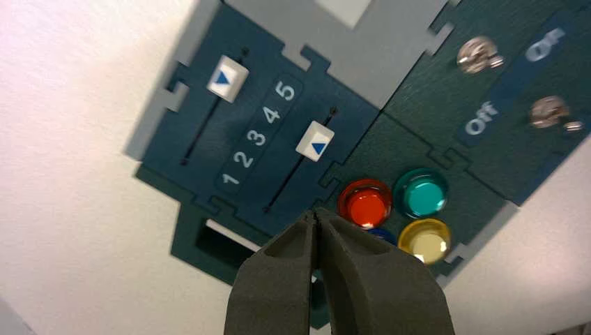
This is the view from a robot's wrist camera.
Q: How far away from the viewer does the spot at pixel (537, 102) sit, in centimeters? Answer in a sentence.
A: That's 16.3cm.
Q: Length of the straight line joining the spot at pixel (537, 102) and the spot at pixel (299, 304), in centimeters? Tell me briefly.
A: About 17.4cm.
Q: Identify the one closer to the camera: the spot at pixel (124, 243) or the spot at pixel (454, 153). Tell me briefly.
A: The spot at pixel (454, 153), it seems.
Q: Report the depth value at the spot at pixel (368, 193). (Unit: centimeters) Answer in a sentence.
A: The spot at pixel (368, 193) sits about 17.2cm away.
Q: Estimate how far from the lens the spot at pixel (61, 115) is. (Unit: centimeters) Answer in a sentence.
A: I'd say 25.2cm.
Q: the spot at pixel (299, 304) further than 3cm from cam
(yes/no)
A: Yes.
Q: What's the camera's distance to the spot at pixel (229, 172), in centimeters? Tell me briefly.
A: 17.5cm.
